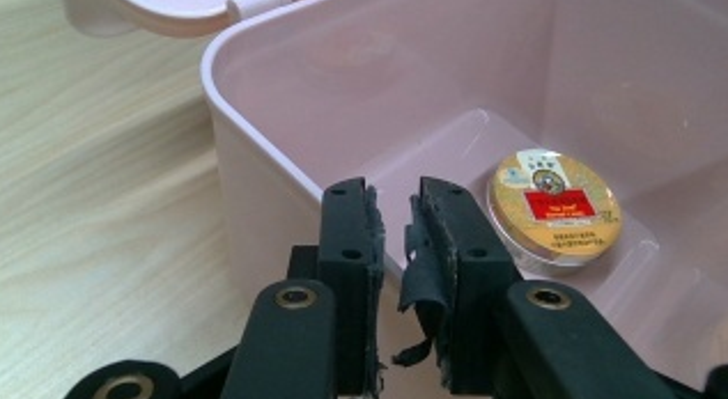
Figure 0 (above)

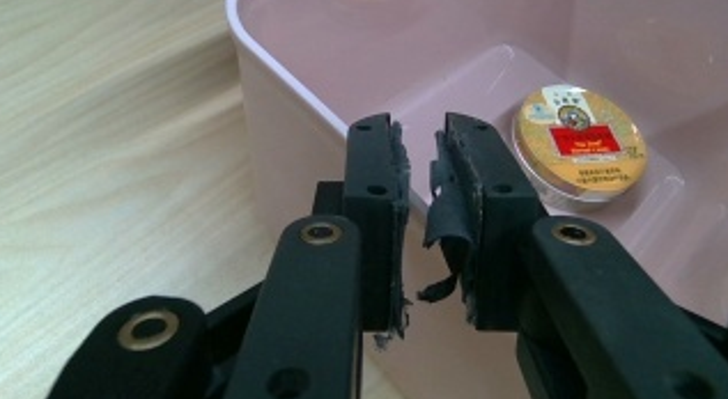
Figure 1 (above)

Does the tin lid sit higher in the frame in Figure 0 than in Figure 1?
no

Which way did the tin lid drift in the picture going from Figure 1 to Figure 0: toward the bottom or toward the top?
toward the bottom

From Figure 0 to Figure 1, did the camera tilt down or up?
down

